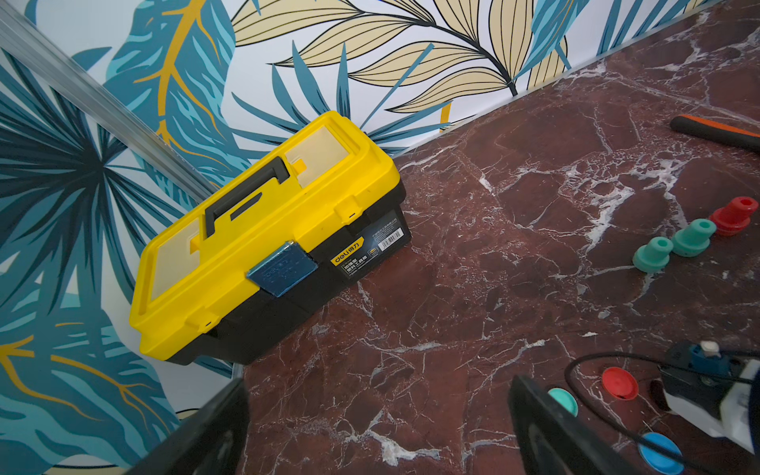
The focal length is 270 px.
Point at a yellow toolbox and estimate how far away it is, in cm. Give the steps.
Position in the image: (304, 223)
Edge pixels: (140, 346), (391, 160)
Span in the image = sqrt((391 - 140)^2 + (346 - 160)^2) = 312 px
Real span: about 35.3 cm
Distance from the camera = focal length * real span / span in the image = 270 * 35.3 / 312 = 30.5 cm
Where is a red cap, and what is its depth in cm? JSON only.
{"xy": [618, 381], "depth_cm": 26.0}
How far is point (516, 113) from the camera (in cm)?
50.5
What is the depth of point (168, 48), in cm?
40.3
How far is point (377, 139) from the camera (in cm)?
57.2
